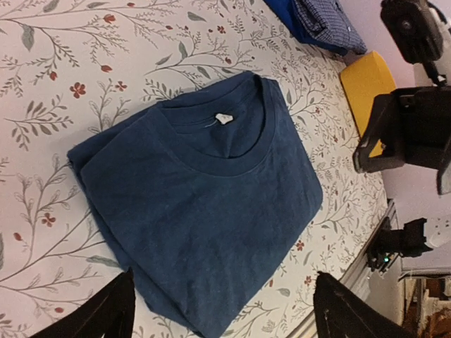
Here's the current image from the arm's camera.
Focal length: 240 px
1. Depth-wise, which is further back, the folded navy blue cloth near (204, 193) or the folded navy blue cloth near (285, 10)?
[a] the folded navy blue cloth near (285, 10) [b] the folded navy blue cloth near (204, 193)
a
